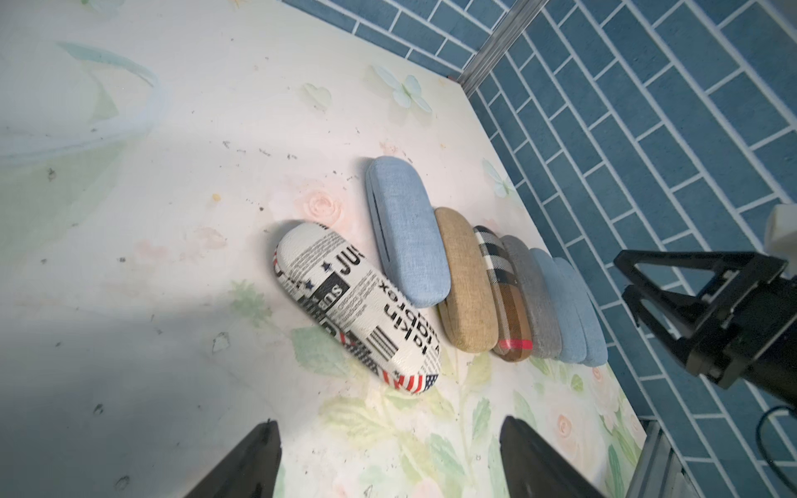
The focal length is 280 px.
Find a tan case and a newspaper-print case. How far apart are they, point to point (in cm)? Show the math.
Tan case: at (465, 281), depth ≈ 28.3 cm
Newspaper-print case: at (358, 301), depth ≈ 20.2 cm
Offset in the image plane ≈ 10.1 cm
Depth offset = 28.3 - 20.2 = 8.1 cm
Straight-line distance = √(offset in the image plane² + depth offset²) = √(10.1² + 8.1²) = 12.9 cm
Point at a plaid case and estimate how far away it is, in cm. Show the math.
Position in the image: (505, 297)
Opposite edges: (495, 234), (515, 361)
Size in pixels = √((515 - 495)² + (361 - 234)²) = 129 px
Physical size ≈ 14.4 cm
Depth = focal length × physical size / size in pixels = 280 × 14.4 / 129 = 31.3 cm
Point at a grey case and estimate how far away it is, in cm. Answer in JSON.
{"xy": [532, 301], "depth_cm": 34.4}
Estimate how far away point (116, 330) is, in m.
0.15
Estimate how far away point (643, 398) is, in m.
0.49
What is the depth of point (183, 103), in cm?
23.1
